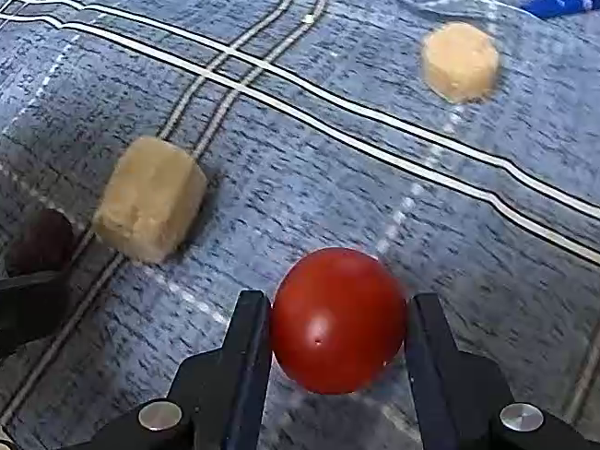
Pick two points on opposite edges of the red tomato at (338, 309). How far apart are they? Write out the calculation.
True size ≈ 3.1 cm
Edge pixels: (338, 248), (338, 395)
Size in pixels = 395 − 248 = 147 px
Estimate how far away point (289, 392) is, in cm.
13.8
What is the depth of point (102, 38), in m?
0.226
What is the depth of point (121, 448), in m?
0.069
